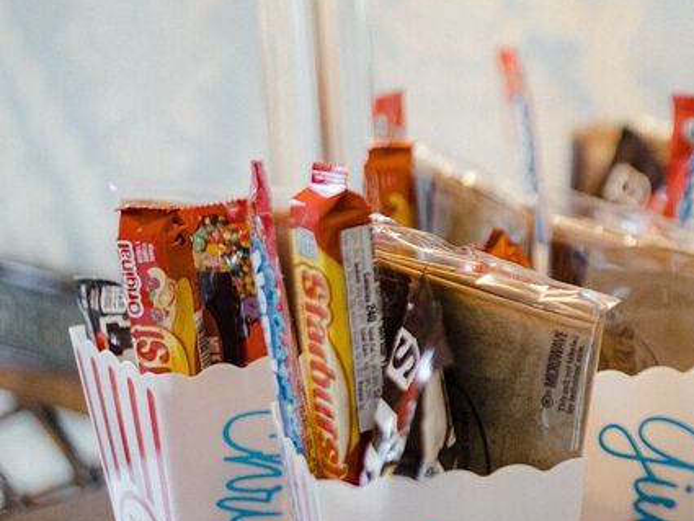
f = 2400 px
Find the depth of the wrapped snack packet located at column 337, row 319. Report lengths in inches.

39.7

